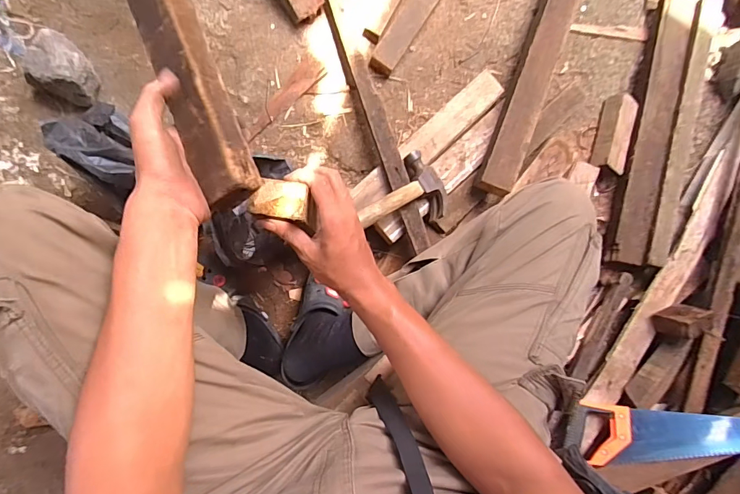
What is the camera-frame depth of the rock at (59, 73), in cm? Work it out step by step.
Edges: (26, 43), (96, 102)
True span across the line of sight ≈ 15.3 cm
Span in the image = sqrt((96 - 26)^2 + (102 - 43)^2) = 92 px
Focal length ≈ 420 px
Depth = focal length * true span / span in the image = 420 * 15.3 / 92 = 69.8 cm
